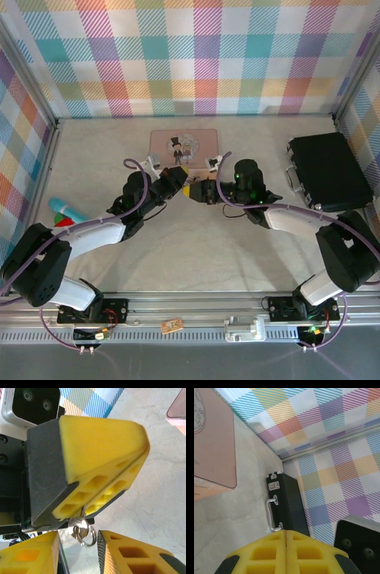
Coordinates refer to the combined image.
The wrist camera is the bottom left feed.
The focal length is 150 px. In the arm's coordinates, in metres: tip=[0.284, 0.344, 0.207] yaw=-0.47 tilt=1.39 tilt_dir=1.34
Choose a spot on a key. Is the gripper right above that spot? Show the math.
Key: at (81, 527)
Going straight down, the gripper lands at: (78, 538)
Error right in the image ≈ 0.006 m
Error up in the image ≈ 0.004 m
Image right, in the arm's axes = (cos(yaw), sin(yaw)) = (cos(-0.47), sin(-0.47)) = (0.892, -0.453)
Image up, in the arm's axes = (-sin(yaw), cos(yaw)) = (0.453, 0.892)
Move = error right * image right + error up * image up = 0.006 * (0.892, -0.453) + 0.004 * (0.453, 0.892) = (0.007, 0.001) m
New position = tip + move = (0.284, 0.344) + (0.007, 0.001) = (0.291, 0.345) m
Distance to move = sqrt(0.007^2 + 0.001^2) = 0.007 m
Lined up (within 0.02 m)? 0.007 < 0.02, so yes
